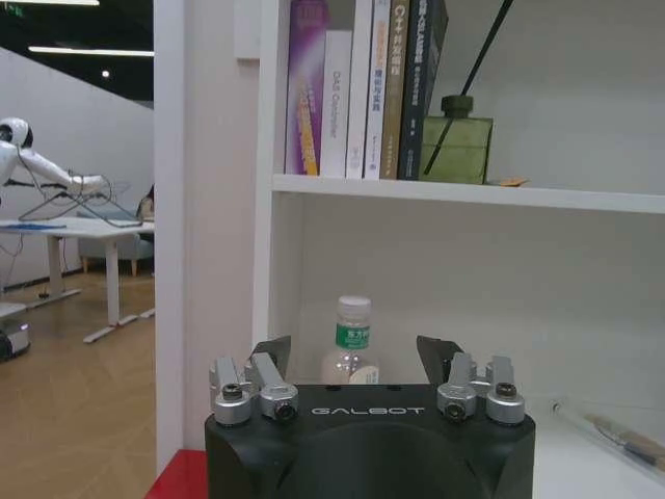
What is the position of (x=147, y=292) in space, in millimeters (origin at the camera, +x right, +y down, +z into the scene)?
(-1807, 360, 3935)

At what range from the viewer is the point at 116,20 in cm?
554.6

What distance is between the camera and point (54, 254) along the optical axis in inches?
138.77

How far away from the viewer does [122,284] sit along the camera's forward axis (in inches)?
165.84

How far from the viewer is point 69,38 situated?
17.541 feet

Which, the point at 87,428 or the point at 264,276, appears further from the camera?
the point at 87,428

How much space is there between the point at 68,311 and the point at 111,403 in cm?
174.8

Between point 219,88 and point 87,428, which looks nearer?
point 219,88

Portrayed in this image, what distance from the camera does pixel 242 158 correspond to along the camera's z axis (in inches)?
27.19

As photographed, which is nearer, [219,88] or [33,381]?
[219,88]

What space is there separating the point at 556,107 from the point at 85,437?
2.050m

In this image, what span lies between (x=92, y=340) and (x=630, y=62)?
10.112 ft

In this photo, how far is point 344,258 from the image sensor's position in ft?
2.270

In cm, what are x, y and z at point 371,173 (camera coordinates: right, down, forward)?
(4.4, -9.7, 48.5)

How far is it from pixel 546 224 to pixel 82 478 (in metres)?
1.751

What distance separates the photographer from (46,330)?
9.534 feet

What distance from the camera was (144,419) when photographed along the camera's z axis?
1881mm
